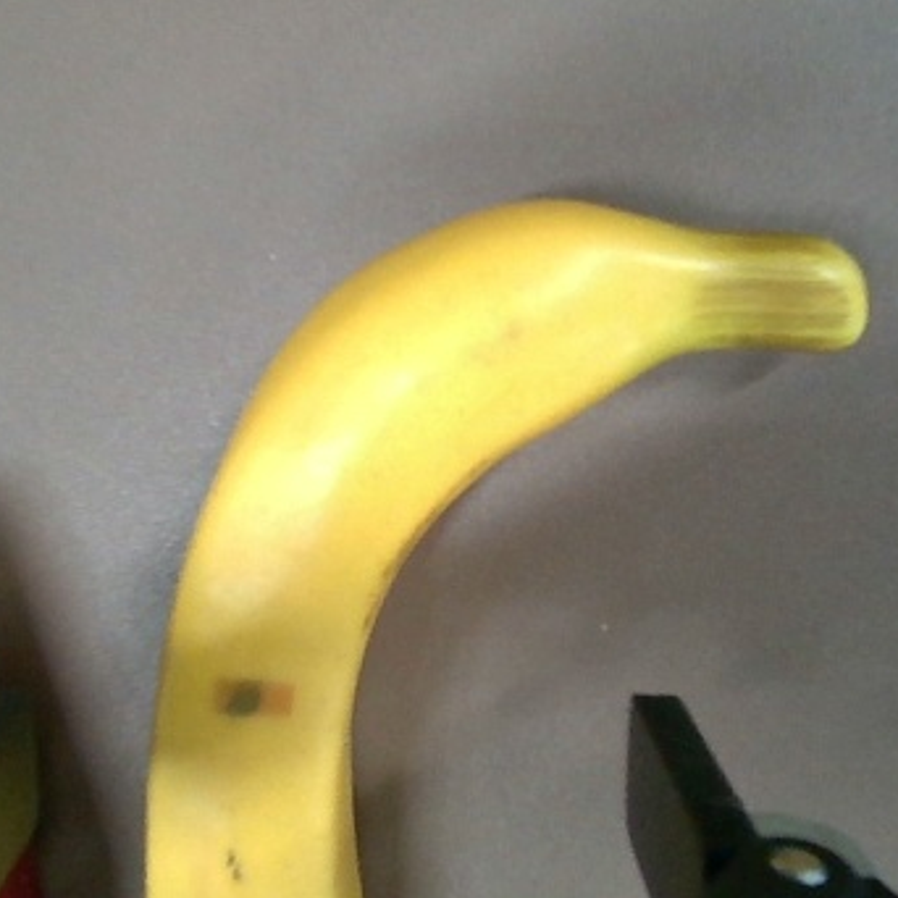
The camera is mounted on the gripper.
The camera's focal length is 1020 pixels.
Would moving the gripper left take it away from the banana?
yes

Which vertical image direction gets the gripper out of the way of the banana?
down

